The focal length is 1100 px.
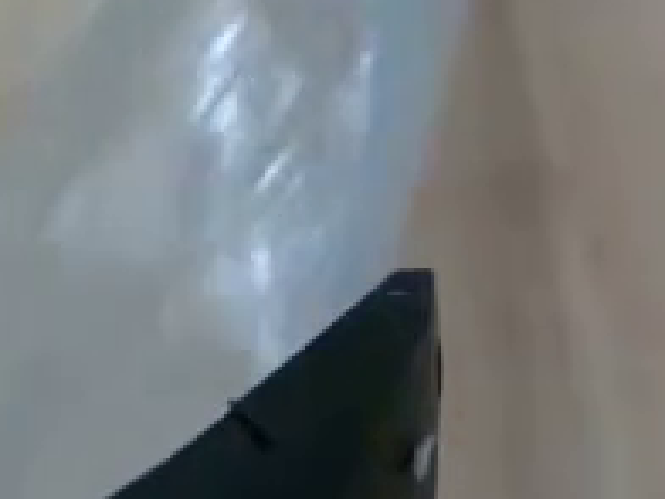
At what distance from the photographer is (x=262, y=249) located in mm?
250

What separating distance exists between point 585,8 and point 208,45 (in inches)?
3.74

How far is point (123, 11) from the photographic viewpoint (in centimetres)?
29.2

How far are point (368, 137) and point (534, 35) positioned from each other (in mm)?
49

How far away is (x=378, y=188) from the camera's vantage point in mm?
252

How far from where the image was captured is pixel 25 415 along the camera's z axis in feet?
0.795

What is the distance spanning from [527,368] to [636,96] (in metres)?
0.073

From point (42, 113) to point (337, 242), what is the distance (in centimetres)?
8.4

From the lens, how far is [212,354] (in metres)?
0.241

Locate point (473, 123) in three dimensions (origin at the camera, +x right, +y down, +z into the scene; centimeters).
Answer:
(3.4, -3.0, 25.6)

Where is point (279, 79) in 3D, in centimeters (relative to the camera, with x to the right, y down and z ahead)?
(-1.2, -4.2, 27.2)

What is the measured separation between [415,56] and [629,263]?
0.076 meters

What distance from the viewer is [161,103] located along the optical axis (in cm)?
27.5

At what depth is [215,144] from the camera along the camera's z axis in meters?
0.266

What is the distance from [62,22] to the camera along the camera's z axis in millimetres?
294

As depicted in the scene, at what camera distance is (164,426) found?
23.5 centimetres

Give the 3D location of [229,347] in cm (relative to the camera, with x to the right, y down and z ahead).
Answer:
(-2.0, 2.0, 24.0)

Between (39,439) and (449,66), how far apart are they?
0.400ft
